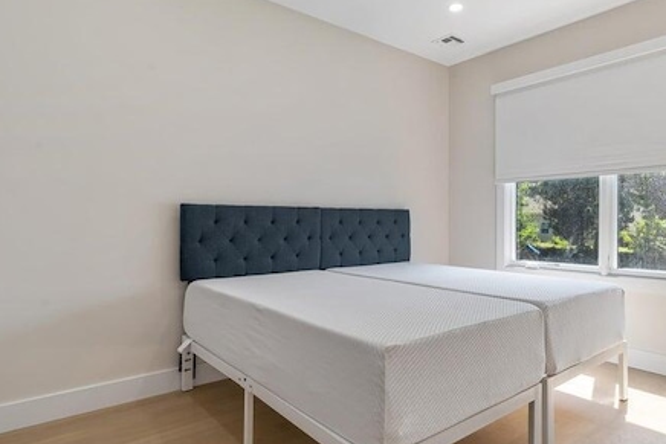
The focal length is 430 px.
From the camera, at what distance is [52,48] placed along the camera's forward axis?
244cm

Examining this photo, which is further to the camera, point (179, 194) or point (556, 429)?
point (179, 194)

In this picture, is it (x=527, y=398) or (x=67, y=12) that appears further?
(x=67, y=12)

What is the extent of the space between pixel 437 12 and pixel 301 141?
143 cm

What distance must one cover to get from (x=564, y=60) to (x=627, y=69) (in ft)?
1.67

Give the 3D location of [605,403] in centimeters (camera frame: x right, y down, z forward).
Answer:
(160, 106, 232)

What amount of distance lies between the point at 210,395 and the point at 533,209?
296 centimetres

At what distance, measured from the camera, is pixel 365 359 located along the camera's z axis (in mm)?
1314

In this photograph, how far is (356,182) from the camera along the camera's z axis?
3.66 m

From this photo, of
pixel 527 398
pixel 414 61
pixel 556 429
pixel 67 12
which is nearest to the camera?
pixel 527 398

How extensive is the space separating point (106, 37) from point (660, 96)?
3528 millimetres

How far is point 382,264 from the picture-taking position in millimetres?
3631

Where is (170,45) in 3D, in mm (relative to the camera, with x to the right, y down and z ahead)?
(-992, -1101, 2775)

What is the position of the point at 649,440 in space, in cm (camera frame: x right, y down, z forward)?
(154, 106, 191)

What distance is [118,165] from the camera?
2616 mm

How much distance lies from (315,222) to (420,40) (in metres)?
1.89

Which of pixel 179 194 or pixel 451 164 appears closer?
pixel 179 194

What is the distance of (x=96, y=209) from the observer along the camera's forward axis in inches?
101

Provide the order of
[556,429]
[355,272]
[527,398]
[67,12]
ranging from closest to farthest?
1. [527,398]
2. [556,429]
3. [67,12]
4. [355,272]

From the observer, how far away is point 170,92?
2.78 metres

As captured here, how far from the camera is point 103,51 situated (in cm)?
258

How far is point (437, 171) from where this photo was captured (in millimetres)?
4253

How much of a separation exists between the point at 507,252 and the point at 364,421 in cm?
293
